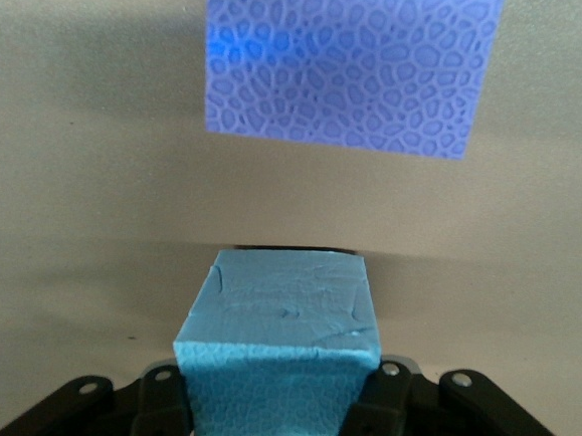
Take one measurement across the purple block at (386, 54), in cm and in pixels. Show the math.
Real size ~ 6.0 cm
Edges: (206, 53), (488, 56)
Size in pixels = sqrt((488 - 206)**2 + (56 - 53)**2) = 282 px
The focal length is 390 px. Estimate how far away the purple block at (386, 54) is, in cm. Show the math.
Distance from the camera = focal length * real size / size in pixels = 390 * 6.0 / 282 = 8.3 cm
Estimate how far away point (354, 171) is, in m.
0.156
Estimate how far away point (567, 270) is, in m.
0.172
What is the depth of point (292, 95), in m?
0.087
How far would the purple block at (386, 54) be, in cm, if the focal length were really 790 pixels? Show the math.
Distance from the camera = focal length * real size / size in pixels = 790 * 6.0 / 282 = 16.8 cm
